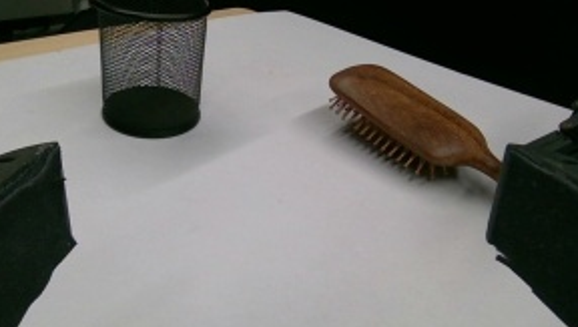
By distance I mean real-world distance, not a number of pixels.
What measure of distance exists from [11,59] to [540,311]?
0.489 metres

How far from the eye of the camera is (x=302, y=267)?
10.17 inches

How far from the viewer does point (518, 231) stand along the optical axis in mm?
91

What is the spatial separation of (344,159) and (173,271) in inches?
7.15

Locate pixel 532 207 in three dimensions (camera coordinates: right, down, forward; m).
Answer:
(0.046, 0.008, 0.087)

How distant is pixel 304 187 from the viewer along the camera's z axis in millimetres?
325

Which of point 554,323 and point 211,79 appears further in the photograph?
point 211,79

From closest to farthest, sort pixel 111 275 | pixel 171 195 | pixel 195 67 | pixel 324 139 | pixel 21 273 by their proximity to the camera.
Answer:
pixel 21 273 → pixel 111 275 → pixel 171 195 → pixel 195 67 → pixel 324 139

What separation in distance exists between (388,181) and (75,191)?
0.759 feet

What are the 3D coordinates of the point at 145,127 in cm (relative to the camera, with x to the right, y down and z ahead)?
(-11.3, -2.9, 33.5)

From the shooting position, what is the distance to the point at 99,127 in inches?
13.39

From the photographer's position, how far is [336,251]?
275mm

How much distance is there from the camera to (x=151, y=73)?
31.1 centimetres

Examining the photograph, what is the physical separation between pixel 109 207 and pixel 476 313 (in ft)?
0.742

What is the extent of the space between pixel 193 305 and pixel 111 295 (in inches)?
1.66

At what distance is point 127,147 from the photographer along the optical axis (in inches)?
12.79

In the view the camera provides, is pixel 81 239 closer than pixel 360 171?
Yes

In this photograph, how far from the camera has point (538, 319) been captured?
261 mm

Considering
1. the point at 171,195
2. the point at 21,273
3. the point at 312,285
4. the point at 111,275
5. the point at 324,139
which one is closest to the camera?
the point at 21,273

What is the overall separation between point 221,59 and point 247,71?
1.62 inches

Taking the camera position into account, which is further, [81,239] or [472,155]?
[472,155]

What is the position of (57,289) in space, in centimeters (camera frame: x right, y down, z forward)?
(-11.8, 6.4, 21.2)

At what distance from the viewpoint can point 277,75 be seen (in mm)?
490
